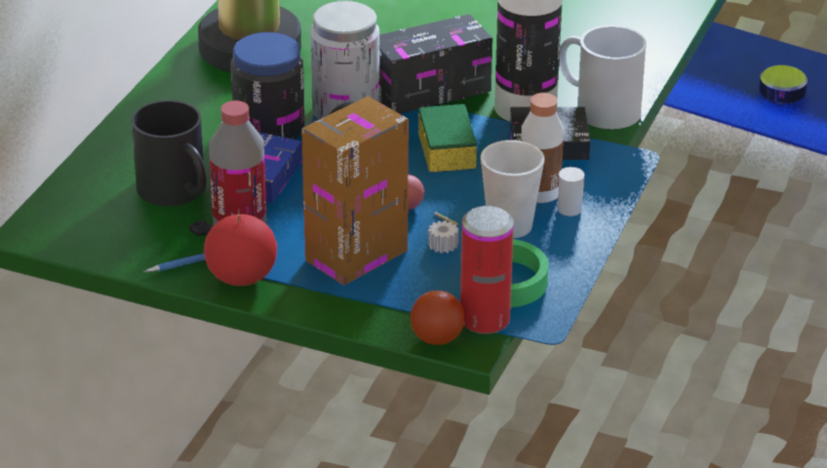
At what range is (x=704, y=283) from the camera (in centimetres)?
386.4

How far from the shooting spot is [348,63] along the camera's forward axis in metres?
2.78

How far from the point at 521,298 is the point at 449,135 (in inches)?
11.43

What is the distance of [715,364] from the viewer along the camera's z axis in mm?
3691

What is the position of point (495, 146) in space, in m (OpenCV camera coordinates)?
(0.092, -0.097, 2.640)

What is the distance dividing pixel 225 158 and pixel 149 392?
0.83 m

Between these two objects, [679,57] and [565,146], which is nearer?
[565,146]

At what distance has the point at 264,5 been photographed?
2913 millimetres

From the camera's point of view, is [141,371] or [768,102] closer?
[141,371]

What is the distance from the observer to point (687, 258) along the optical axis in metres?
3.92

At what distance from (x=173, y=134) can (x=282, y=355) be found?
101.8 cm

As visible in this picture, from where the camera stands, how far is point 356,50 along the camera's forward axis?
2768 mm

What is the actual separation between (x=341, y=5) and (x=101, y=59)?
13.75 inches

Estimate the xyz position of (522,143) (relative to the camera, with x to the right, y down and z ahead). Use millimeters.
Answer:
(121, -101, 2642)

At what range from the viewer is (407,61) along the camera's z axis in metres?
2.82

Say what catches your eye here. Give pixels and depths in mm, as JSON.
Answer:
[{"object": "jar", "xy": [343, 56], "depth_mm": 2769}, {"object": "mug", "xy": [168, 153], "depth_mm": 2658}]

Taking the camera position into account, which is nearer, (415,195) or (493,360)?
(493,360)

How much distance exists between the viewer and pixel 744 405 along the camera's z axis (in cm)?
361.0
